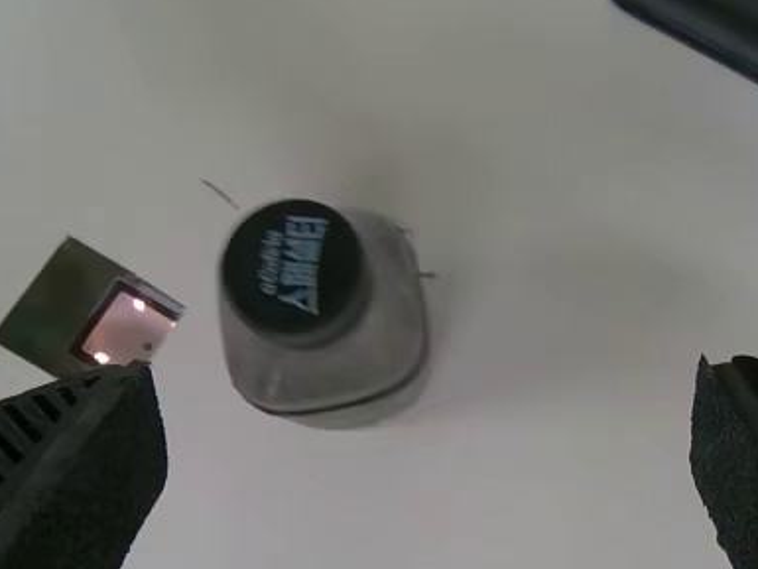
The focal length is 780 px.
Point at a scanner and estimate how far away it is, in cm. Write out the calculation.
Location: (93, 314)
Opposite edges: (31, 286), (144, 360)
Apparent size = √((144 - 31)² + (360 - 286)²) = 135 px
Actual size ≈ 6.7 cm
Distance = focal length · actual size / apparent size = 780 · 6.7 / 135 = 38.7 cm
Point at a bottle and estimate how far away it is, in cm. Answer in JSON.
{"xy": [325, 317], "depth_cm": 20.3}
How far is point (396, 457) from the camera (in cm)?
35.6
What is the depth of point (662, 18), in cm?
40.1
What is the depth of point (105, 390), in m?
0.10
